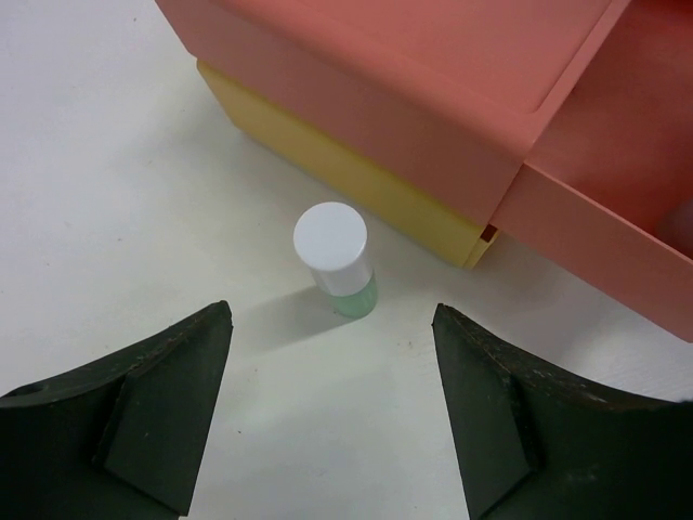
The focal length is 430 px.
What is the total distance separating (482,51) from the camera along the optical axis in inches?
6.01

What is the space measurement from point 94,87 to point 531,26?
348mm

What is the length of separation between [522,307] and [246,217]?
0.643ft

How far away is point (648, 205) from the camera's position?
0.200 m

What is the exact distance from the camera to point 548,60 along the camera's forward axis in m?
0.149

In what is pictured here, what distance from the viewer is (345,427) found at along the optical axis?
25.7 centimetres

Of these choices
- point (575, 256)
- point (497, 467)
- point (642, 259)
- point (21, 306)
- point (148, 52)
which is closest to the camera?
point (497, 467)

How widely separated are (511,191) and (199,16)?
164mm

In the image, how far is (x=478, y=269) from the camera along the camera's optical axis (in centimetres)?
27.6

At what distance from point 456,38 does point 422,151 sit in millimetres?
43

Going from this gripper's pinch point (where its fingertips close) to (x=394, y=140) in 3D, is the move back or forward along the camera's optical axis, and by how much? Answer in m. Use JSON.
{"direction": "forward", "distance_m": 0.033}

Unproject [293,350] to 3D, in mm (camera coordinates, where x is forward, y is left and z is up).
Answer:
(273, 36, -58)

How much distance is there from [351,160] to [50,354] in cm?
24.6

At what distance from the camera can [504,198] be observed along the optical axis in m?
0.172

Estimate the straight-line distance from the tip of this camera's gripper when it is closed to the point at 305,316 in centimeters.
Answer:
13.3

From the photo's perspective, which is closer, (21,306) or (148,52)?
(21,306)

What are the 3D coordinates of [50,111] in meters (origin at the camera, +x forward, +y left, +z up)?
(0.349, 0.250, 0.124)

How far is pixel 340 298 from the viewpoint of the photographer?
0.211m

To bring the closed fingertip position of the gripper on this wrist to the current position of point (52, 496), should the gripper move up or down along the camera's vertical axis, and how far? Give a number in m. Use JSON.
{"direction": "down", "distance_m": 0.018}

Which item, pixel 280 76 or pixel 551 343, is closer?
pixel 280 76

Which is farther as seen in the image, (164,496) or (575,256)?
(575,256)

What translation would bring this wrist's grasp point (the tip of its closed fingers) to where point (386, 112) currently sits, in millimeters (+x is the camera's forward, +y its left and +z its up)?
(19, -21, 77)

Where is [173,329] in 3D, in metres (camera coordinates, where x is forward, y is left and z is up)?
(0.117, 0.049, -0.019)

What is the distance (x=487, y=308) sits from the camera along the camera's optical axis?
0.268m

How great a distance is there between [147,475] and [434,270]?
0.708 ft

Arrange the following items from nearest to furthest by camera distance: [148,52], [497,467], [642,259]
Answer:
[497,467], [642,259], [148,52]

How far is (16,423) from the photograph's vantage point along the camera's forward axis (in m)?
0.057
